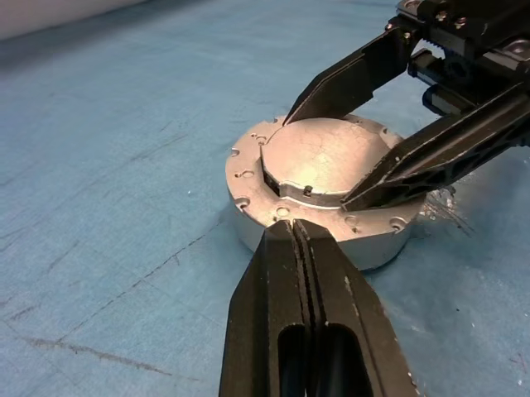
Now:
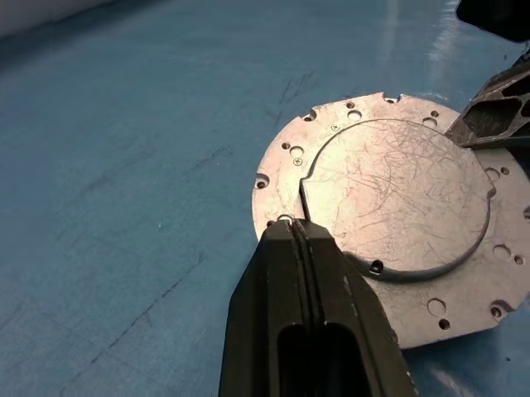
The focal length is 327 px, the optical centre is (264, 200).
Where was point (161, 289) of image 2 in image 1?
[187, 239]
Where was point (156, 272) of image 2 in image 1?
[184, 227]
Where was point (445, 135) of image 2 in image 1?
moved
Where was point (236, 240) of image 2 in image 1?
hidden
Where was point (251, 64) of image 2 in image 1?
[275, 69]
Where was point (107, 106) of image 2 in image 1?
[146, 95]
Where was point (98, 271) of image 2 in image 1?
[138, 223]
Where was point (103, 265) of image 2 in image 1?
[141, 219]
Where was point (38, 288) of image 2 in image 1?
[89, 231]
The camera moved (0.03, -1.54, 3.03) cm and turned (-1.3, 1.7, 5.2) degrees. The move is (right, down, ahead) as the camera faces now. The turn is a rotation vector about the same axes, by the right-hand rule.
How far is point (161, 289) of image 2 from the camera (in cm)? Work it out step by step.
Match in image 1: (187, 239)
Lens distortion: small
With the camera's turn undone = (187, 239) rotated by (1.3, -1.7, -5.2) degrees = (180, 239)
Shift in y = 239 - 289 = -50 px
Pixels from centre = 239 - 200 = 39 px
Depth = (focal length * move down - pixels from centre * move ahead) / shift = (327 * (-1.54) - 39 * 3.03) / (-50) = (-503.58 - 118.17) / (-50) = -621.75 / (-50) = 12.4 cm
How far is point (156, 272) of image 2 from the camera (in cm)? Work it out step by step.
Match in image 1: (184, 227)
Lens distortion: small
With the camera's turn undone = (184, 227) rotated by (1.3, -1.7, -5.2) degrees = (176, 227)
Shift in y = 227 - 272 = -45 px
Pixels from centre = 227 - 200 = 27 px
Depth = (focal length * move down - pixels from centre * move ahead) / shift = (327 * (-1.54) - 27 * 3.03) / (-45) = (-503.58 - 81.81) / (-45) = -585.39 / (-45) = 13.0 cm
